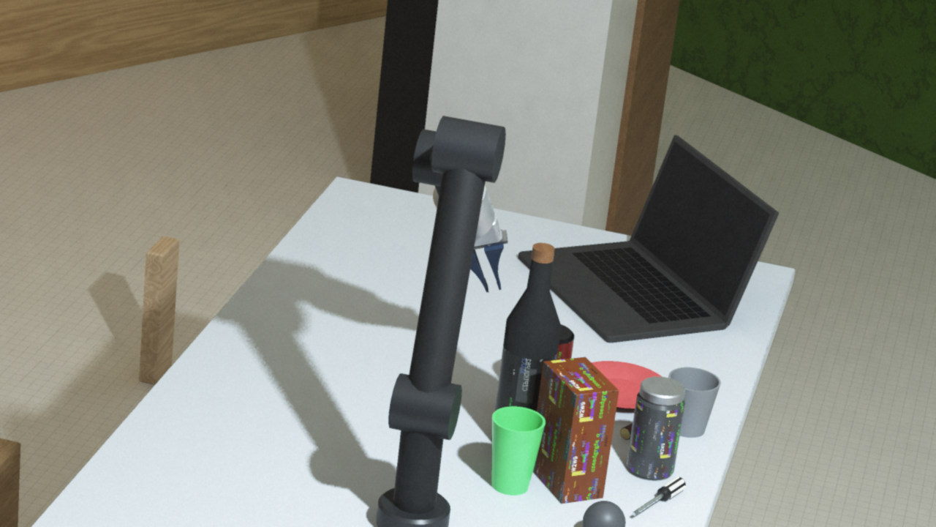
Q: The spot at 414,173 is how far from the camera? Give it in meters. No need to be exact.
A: around 3.2 m
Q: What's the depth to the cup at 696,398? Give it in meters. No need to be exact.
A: around 3.5 m
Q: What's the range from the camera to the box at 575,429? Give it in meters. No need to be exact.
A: around 3.2 m
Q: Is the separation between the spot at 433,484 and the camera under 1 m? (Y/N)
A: N
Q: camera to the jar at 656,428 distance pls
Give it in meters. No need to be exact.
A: around 3.3 m
